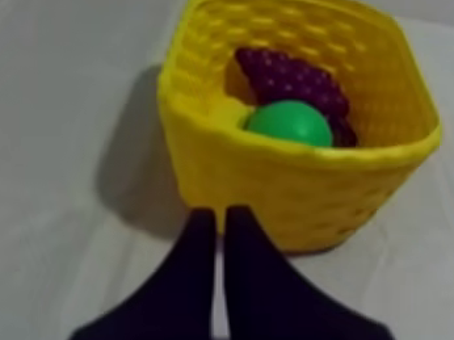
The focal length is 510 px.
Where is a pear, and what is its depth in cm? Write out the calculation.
Location: (289, 124)
Endpoints: (253, 112), (330, 128)
Span in pixels = √((330 − 253)² + (128 − 112)²) = 79 px
Physical span ≈ 6.2 cm
Depth = focal length × physical span / span in pixels = 510 × 6.2 / 79 = 40.0 cm
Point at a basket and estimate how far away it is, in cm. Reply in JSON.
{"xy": [293, 187], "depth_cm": 29.5}
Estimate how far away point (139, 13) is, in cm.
62.8
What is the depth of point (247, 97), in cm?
48.1
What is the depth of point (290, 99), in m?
0.444
